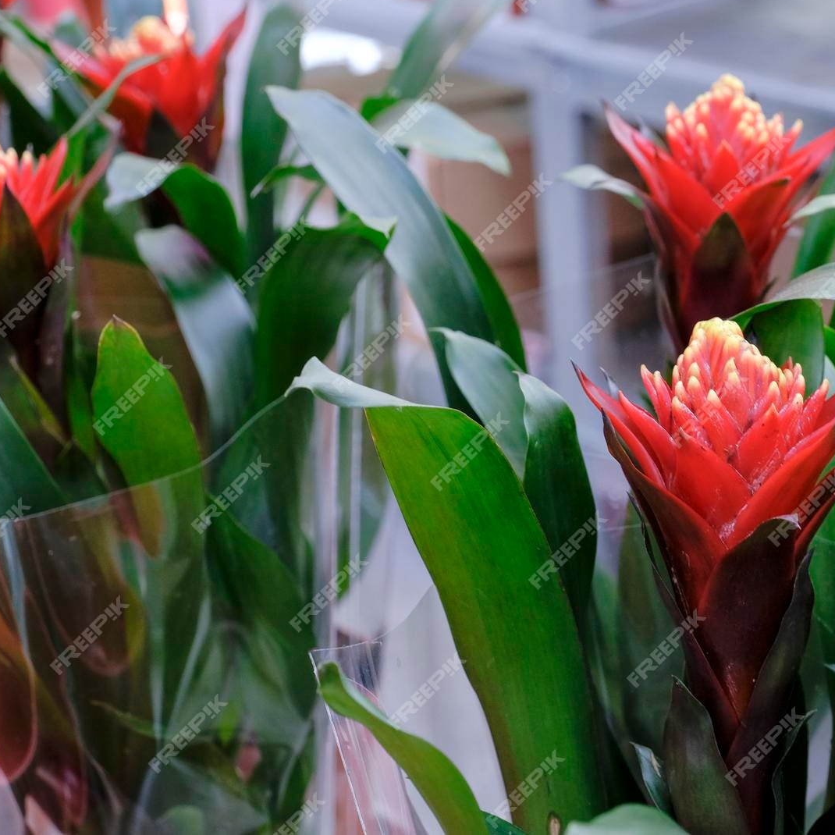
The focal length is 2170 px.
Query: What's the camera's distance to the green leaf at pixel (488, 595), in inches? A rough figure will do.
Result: 38 inches.
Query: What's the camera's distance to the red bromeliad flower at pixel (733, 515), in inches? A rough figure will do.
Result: 36 inches.
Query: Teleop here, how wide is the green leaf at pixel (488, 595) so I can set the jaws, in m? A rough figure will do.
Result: 0.05 metres.
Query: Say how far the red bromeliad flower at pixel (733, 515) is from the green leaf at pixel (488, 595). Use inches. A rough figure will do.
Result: 5 inches.
